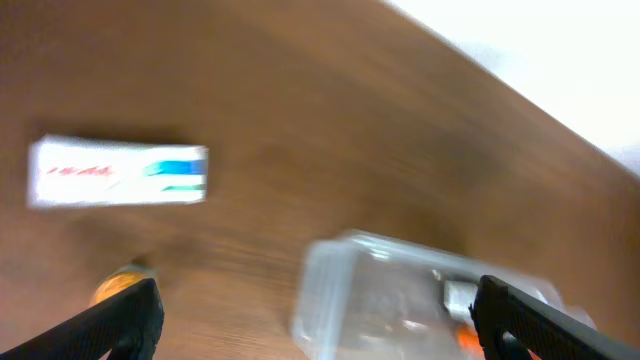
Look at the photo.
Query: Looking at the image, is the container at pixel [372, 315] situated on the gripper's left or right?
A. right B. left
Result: A
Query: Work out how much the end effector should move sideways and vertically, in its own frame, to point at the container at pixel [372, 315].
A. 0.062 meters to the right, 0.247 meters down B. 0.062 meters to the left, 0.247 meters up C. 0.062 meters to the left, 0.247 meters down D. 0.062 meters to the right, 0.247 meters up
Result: A
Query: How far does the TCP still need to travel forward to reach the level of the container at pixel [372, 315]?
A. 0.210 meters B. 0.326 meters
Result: A
